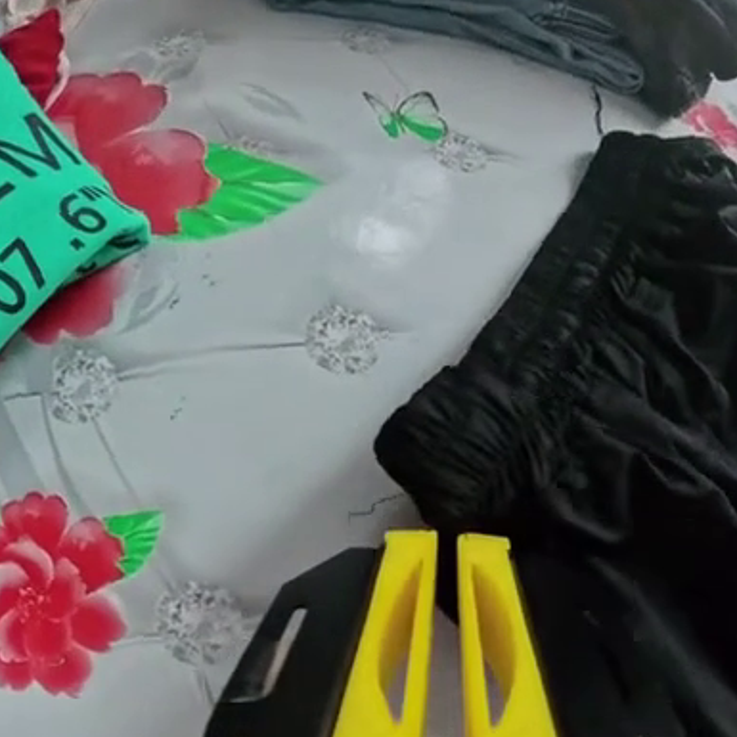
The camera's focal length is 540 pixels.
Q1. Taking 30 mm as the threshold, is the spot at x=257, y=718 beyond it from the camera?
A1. Yes

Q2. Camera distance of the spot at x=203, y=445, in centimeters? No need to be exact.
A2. 24 cm

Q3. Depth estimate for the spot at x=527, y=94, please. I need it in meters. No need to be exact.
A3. 0.37 m

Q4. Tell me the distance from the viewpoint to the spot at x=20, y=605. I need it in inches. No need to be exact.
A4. 8 in

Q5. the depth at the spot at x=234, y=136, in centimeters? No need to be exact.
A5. 31 cm

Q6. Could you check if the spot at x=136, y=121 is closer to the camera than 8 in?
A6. No

